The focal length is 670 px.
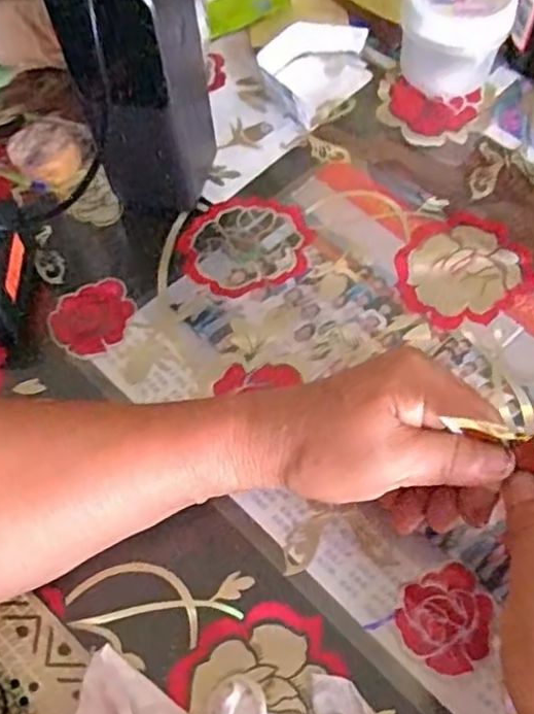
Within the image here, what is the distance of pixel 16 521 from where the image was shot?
10.44 inches

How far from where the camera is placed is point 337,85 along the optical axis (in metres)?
0.473

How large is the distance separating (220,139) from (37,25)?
0.448 feet

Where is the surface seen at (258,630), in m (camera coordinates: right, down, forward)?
(-0.004, 0.124, 0.288)

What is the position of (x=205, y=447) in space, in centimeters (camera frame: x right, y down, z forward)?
(-2.5, 3.9, 27.3)

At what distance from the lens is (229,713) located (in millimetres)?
250

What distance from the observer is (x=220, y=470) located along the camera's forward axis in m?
0.273

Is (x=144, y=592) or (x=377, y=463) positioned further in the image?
(x=144, y=592)

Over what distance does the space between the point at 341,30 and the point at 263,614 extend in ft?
1.213

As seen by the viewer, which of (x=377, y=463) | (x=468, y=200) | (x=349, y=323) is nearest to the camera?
(x=377, y=463)

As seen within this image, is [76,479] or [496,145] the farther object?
[496,145]

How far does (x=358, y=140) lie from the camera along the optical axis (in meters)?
0.444

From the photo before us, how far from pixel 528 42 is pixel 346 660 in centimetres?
39.3

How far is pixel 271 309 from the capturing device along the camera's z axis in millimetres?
382

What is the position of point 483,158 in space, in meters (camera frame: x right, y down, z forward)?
(0.134, -0.119, 0.433)

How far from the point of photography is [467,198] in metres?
0.416

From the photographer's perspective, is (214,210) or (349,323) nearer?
(349,323)

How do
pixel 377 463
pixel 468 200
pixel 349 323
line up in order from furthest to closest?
pixel 468 200, pixel 349 323, pixel 377 463

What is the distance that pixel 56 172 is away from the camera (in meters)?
0.430

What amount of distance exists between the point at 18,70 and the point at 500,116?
12.47 inches

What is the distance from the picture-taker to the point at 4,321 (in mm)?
370

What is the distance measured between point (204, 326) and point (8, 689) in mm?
205

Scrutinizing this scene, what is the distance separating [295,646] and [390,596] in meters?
0.049
